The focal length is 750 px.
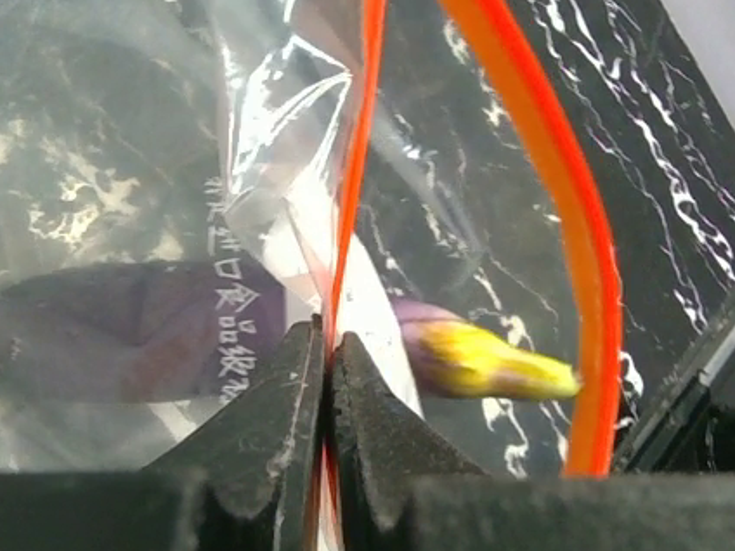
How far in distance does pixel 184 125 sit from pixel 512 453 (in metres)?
0.245

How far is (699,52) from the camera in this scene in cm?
63.4

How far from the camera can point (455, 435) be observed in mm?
398

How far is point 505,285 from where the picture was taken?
1.457ft

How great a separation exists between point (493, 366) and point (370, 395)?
10.8 centimetres

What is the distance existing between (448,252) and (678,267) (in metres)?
0.214

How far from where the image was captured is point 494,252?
1.461 ft

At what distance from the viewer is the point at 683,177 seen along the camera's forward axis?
0.576 metres

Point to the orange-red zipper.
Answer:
[524, 120]

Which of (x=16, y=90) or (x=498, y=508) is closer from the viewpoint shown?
(x=498, y=508)

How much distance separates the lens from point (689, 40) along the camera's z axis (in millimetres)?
631

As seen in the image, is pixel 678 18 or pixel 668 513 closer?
pixel 668 513

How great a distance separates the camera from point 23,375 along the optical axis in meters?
0.286

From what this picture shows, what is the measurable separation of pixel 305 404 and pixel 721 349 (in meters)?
0.518

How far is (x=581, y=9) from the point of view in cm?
55.3

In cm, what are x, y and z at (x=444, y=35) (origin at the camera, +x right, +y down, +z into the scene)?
(4.7, -14.7, 45.6)

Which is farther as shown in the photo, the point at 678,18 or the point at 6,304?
the point at 678,18

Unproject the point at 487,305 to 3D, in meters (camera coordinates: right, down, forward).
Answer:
(0.068, 0.017, 0.432)
